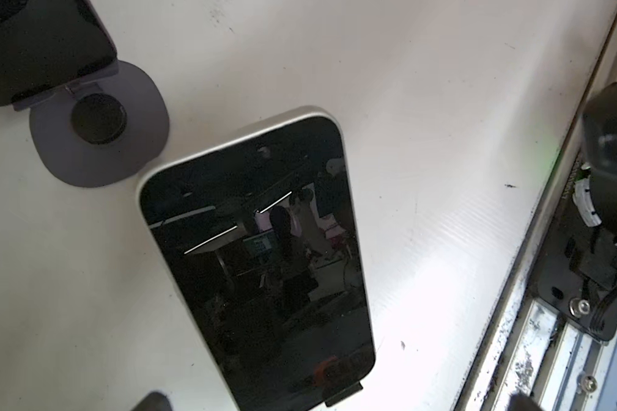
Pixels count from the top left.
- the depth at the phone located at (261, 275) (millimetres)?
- approx. 158 millimetres
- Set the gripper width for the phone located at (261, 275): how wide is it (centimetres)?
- approx. 6.8 centimetres
